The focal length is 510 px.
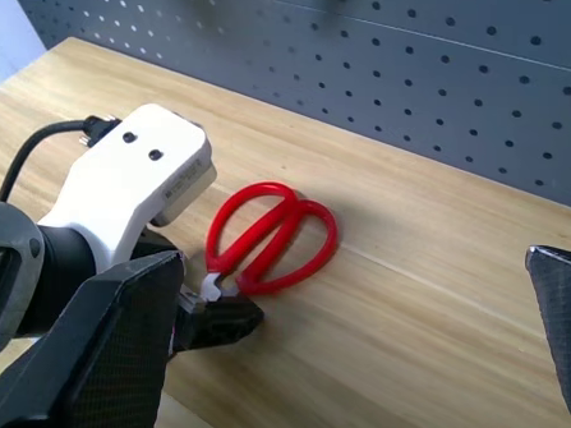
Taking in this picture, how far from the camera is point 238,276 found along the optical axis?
0.324 m

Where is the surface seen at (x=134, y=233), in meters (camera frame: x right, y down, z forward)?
(-0.065, 0.008, 0.222)

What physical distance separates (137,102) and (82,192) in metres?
0.263

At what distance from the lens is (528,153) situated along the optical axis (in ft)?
1.074

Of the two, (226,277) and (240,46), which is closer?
(226,277)

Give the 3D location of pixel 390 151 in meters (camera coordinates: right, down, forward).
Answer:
(0.079, -0.047, 0.381)

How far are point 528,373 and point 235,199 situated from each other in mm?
219

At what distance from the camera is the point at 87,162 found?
0.232m

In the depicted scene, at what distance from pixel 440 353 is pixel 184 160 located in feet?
0.551

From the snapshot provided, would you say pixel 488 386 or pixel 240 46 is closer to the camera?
pixel 488 386

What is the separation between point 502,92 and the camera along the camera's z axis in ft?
1.009

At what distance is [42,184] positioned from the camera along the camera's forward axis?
416 millimetres

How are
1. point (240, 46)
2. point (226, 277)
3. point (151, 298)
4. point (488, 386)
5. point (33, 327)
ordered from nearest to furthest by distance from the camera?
1. point (151, 298)
2. point (33, 327)
3. point (488, 386)
4. point (226, 277)
5. point (240, 46)

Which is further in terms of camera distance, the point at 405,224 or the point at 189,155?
the point at 405,224

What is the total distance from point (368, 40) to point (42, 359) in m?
0.321

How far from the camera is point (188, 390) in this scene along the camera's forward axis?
0.280m

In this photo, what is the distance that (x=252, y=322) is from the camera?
29.3 cm

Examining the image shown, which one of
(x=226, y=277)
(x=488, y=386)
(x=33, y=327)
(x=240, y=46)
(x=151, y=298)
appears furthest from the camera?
(x=240, y=46)

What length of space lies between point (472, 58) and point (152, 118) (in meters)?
0.193

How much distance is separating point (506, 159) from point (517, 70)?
0.070m

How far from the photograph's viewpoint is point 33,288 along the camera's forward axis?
18.9cm

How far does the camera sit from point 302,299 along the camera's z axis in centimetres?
30.5

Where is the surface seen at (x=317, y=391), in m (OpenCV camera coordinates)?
(0.017, 0.095, 0.266)
